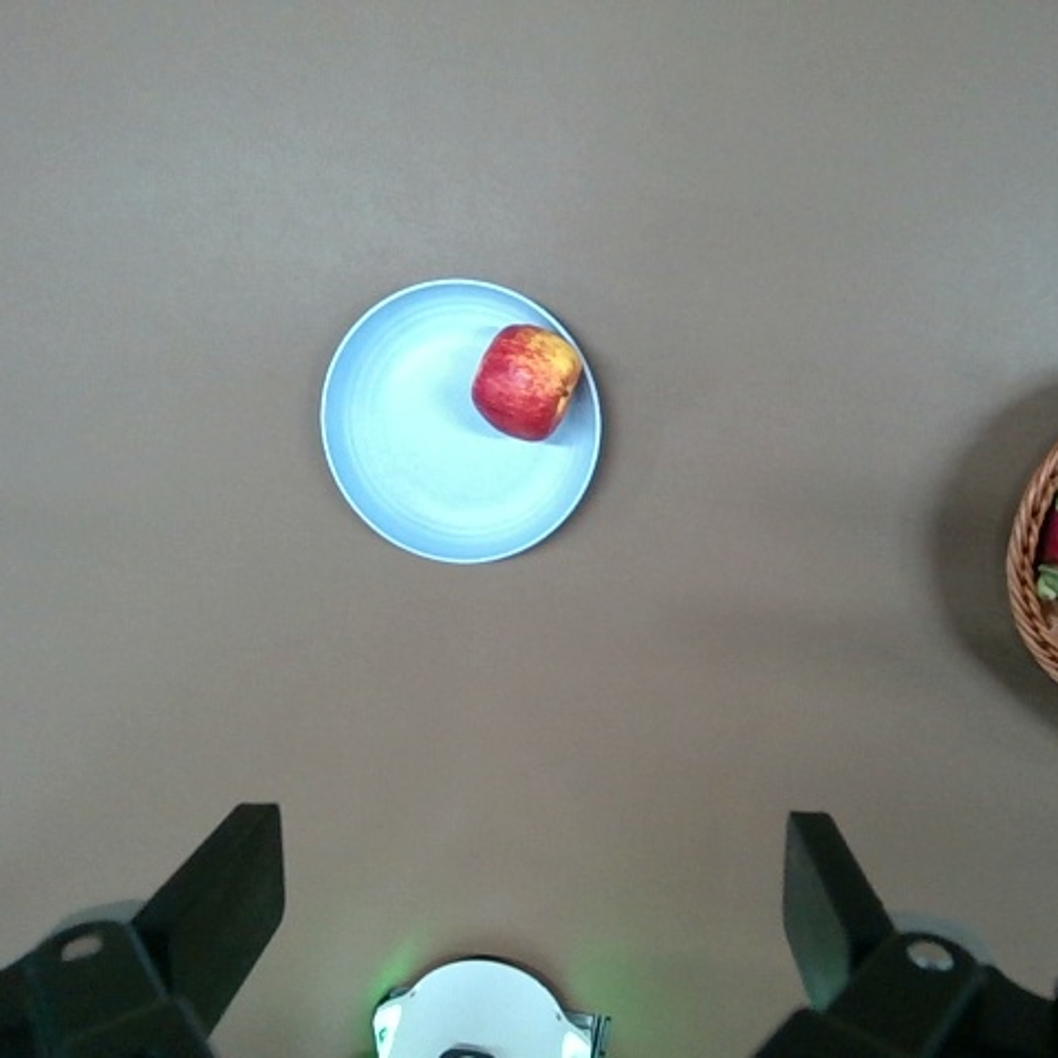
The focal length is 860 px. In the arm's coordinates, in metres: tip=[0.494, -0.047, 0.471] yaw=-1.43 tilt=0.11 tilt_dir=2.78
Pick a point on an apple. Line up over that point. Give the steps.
Apple: at (530, 369)
Going straight down, the gripper lands at: (609, 503)
Offset right in the picture ~ -0.047 m
Offset up in the picture ~ 0.098 m
Picture right, in the arm's axes = (cos(yaw), sin(yaw)) = (cos(-1.43), sin(-1.43)) = (0.140, -0.990)
Picture up, in the arm's axes = (-sin(yaw), cos(yaw)) = (0.990, 0.140)
Move = offset right * picture right + offset up * picture up = -0.047 * (0.140, -0.990) + 0.098 * (0.990, 0.140) = (0.090, 0.060) m
New position = tip + move = (0.494, -0.047) + (0.090, 0.060) = (0.584, 0.013) m
Distance to move = sqrt(0.090**2 + 0.060**2) = 0.108 m
Lined up to begin with (within 0.02 m)? 0.108 >= 0.02, so no
